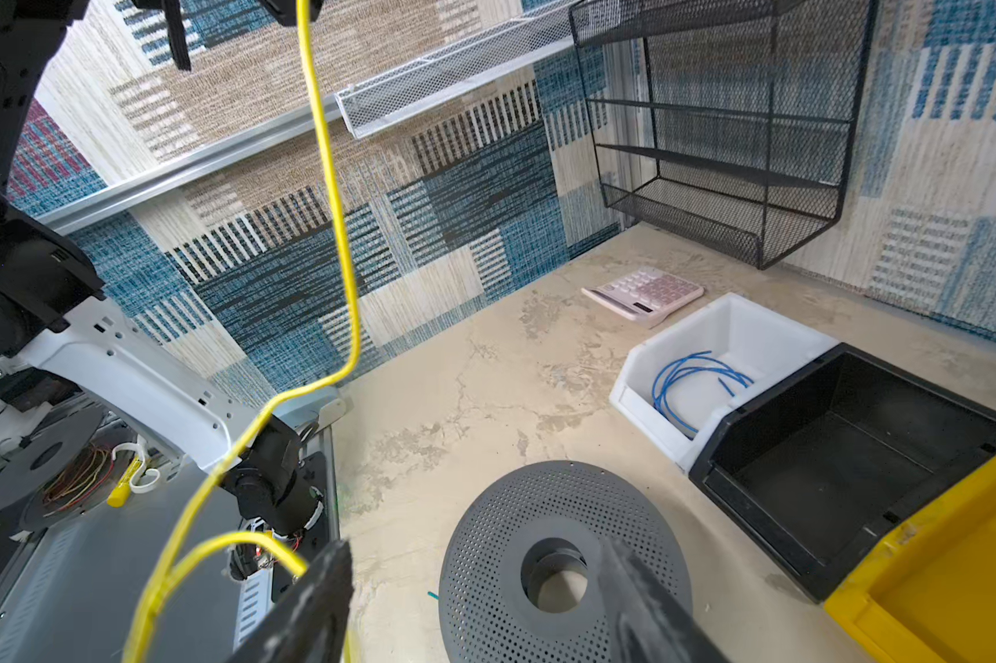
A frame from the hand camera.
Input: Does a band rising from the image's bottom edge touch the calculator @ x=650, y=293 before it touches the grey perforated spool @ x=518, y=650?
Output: No
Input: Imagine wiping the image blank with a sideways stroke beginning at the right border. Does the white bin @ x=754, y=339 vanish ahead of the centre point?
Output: Yes
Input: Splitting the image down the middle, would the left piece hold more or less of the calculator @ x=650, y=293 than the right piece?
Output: Less
